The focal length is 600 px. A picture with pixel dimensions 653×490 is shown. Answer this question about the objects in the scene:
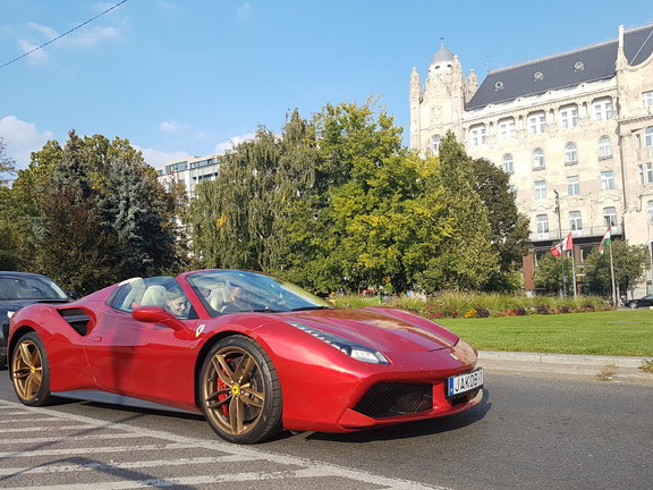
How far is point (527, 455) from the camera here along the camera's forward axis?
397 cm

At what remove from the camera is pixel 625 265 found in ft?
190

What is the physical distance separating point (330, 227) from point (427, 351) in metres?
34.6

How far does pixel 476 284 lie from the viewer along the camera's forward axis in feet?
124

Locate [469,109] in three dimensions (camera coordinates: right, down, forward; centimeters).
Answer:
(1924, -1817, 7970)

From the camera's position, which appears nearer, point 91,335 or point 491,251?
point 91,335

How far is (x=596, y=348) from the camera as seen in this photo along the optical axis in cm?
956

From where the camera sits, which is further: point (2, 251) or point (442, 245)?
point (2, 251)

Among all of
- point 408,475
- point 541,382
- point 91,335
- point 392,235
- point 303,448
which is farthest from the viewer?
point 392,235

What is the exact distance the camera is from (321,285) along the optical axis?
3904cm

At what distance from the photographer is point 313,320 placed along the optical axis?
4.61m

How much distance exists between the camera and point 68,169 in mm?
41579

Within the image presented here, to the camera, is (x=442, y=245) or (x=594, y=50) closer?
(x=442, y=245)

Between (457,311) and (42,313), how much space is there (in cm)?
1997

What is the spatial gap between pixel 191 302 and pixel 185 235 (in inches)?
1846

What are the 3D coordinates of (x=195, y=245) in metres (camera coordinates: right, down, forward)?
(-9.14, 0.04, 41.65)

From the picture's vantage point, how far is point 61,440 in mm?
4668

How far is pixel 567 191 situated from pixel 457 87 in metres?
19.7

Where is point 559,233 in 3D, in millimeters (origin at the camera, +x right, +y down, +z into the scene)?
(27337, -1397, 69617)

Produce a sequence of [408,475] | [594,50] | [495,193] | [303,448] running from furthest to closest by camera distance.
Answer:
1. [594,50]
2. [495,193]
3. [303,448]
4. [408,475]

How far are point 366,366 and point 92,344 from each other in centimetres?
296

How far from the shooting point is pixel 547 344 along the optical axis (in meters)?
10.7

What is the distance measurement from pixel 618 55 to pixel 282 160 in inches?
1861
